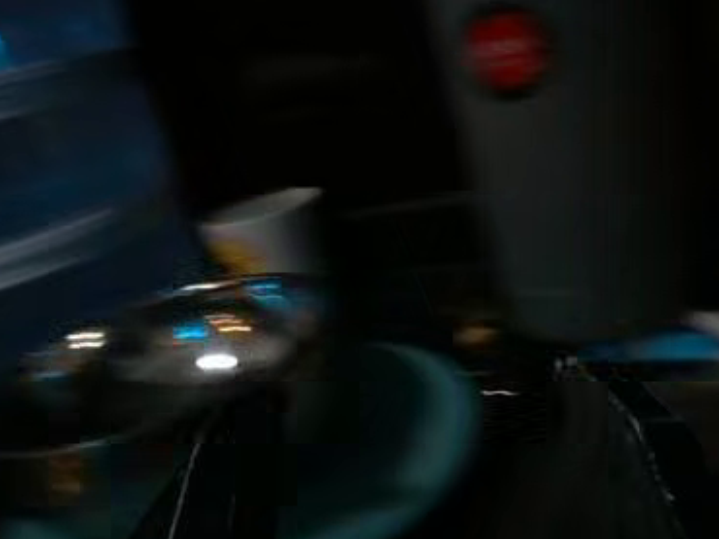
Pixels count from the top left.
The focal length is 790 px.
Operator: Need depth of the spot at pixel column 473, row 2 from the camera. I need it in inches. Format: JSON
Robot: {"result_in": 14.9}
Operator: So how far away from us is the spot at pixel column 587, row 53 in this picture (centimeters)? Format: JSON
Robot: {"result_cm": 37.0}
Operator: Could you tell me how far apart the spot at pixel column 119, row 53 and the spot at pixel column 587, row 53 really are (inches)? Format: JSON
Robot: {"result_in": 13.5}
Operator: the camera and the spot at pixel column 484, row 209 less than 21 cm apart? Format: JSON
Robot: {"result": false}
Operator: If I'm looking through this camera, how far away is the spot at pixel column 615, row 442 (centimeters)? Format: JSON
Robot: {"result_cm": 9.3}
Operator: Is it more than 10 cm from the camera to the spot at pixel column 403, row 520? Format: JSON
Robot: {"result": true}
